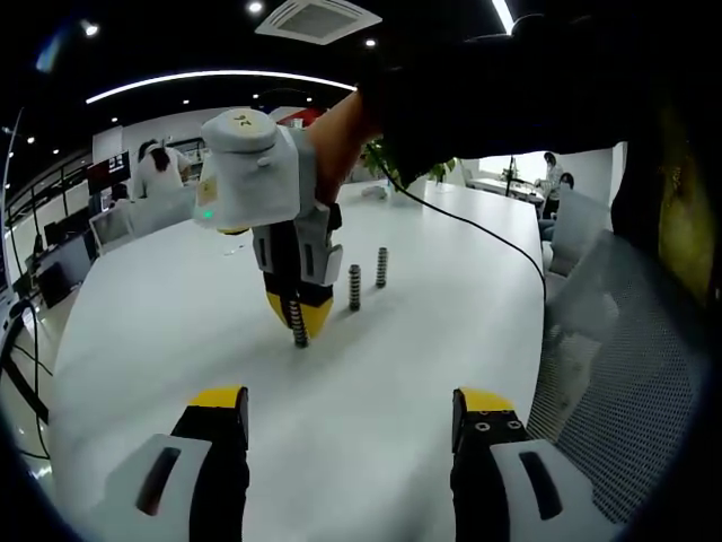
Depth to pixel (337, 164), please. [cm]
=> 16.4
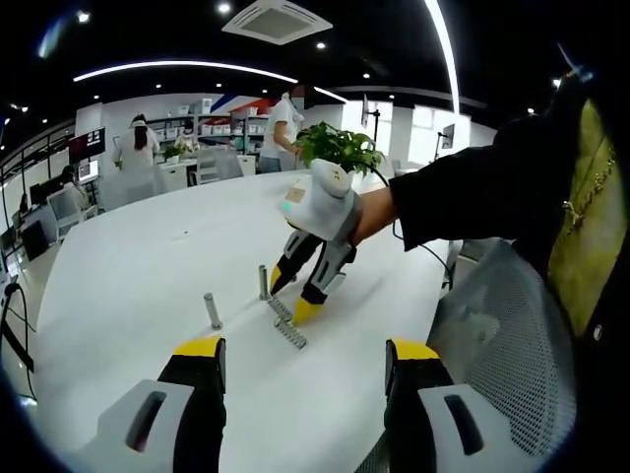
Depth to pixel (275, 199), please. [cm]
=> 82.5
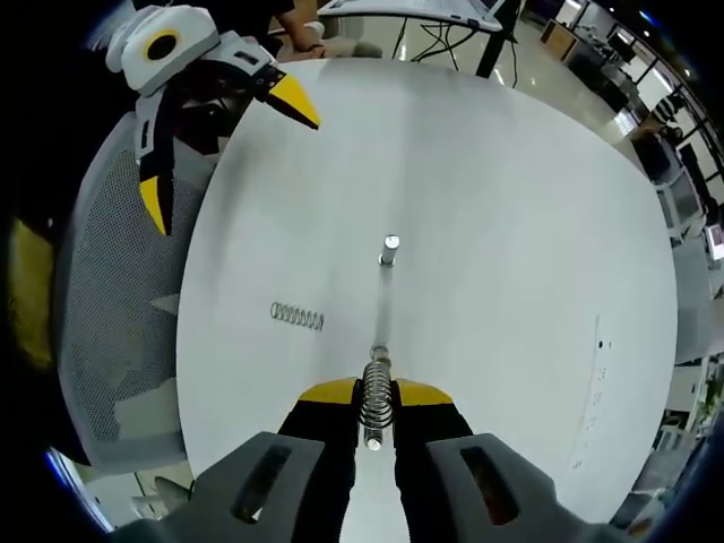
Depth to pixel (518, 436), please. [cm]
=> 20.3
